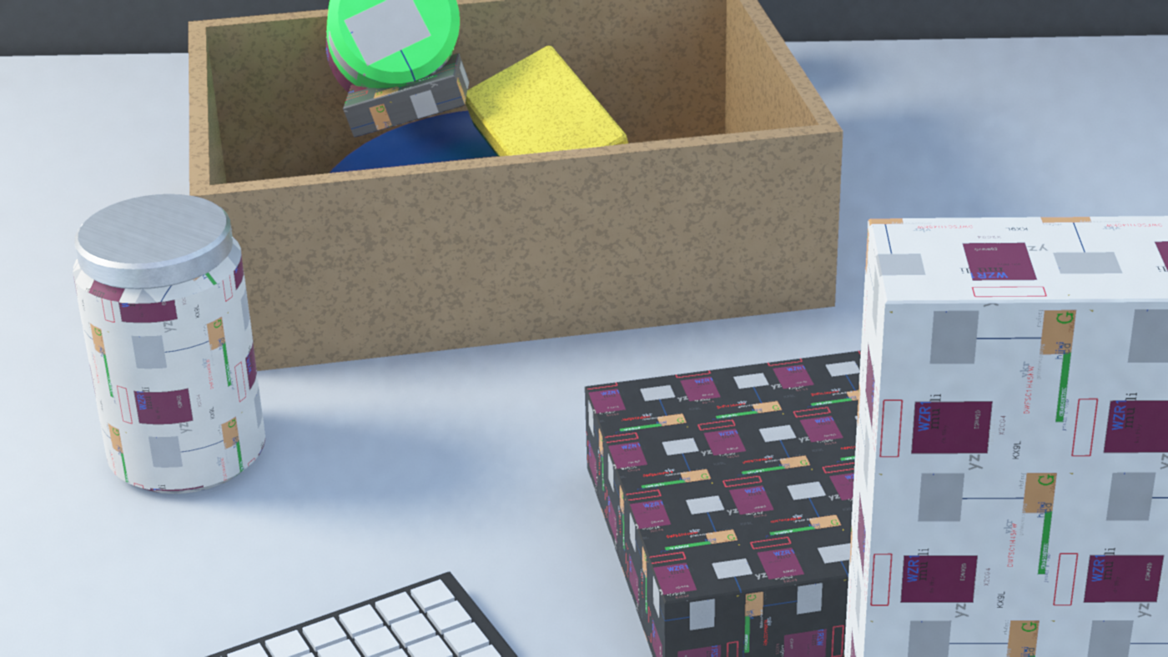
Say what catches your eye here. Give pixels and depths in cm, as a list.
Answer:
- sponge (540, 109): 125.0 cm

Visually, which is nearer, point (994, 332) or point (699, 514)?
point (994, 332)

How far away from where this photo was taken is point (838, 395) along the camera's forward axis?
104.9 cm

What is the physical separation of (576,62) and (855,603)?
0.704m

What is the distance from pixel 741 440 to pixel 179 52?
2.529ft

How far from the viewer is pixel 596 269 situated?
119.1 cm

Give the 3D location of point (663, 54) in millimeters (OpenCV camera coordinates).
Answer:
(56, -193, 1401)

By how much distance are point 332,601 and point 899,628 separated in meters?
0.367

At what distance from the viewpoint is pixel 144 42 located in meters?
1.604

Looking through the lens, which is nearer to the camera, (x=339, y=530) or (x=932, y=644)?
(x=932, y=644)

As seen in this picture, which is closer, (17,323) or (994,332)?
(994,332)

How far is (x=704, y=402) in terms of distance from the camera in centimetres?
104.7

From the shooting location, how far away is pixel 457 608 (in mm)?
967

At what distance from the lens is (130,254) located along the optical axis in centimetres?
101.6

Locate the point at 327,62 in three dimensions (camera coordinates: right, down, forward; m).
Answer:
(-0.175, -0.182, 1.361)

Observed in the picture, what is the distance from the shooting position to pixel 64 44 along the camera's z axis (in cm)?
160.6

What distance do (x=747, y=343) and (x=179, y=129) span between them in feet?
1.672

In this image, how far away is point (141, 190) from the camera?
139.4cm
